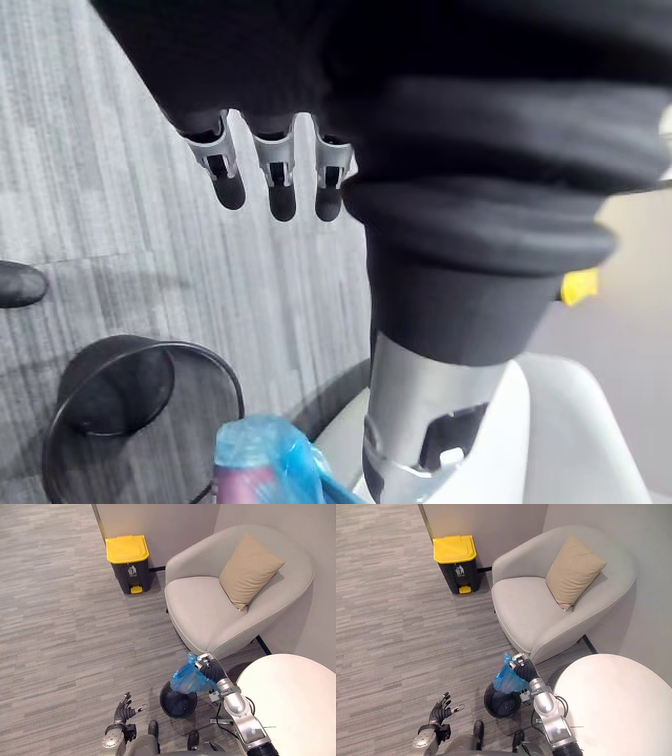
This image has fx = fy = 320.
Which object, point (654, 250) or point (182, 365), has more distance to the camera?
=> point (654, 250)
Which is more close to camera, point (32, 488) or point (625, 343)?
=> point (32, 488)
Which is closer: point (34, 244), point (158, 210)?
=> point (34, 244)
Work out how far point (654, 250) is from point (158, 210). Round it.
=> about 58 inches
Please verify whether the lens is less than 9 inches from point (158, 319). (Y/N)
=> N
Please determine how far apart point (32, 488) and point (625, 343) are. Round it.
=> about 66 inches
what is distance between point (158, 319) and point (34, 244)
Round it.
=> about 8 inches
